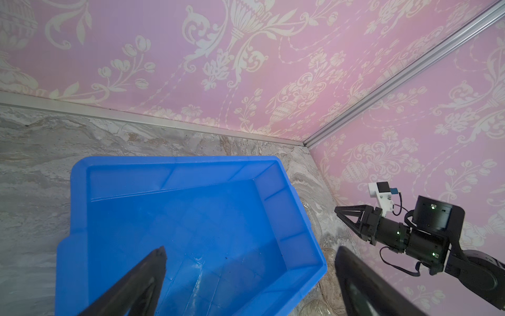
depth at the blue plastic bin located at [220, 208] (cm) = 37
the blue plastic bin lateral position vs fingertips (cm; positive means right) = -6
